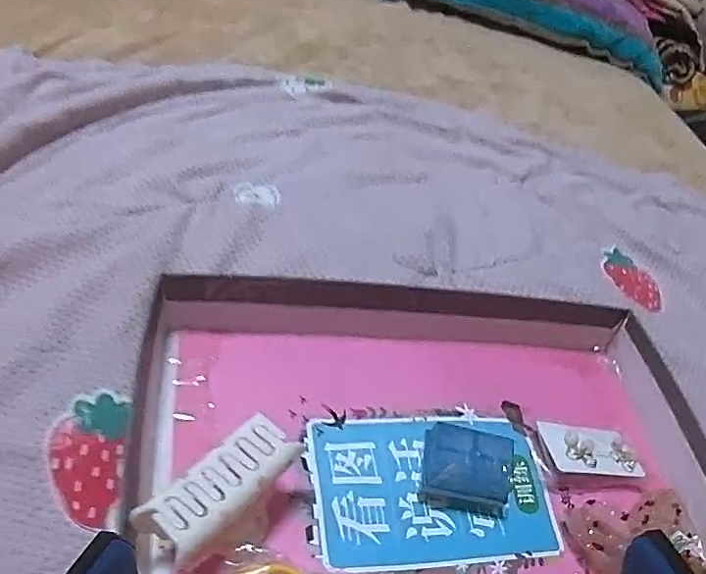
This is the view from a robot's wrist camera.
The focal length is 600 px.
Comparing how far the surface at 185,309 and the surface at 374,179 are from the camera, the nearer is the surface at 185,309.
Measured from the camera, the surface at 686,22 is 1384 mm away.
The picture puts the surface at 545,213 at a depth of 519 mm.
Out of the surface at 613,157 and the surface at 665,496, the one further from the camera is the surface at 613,157.
The surface at 591,504 lies at roughly 272 mm from the camera.
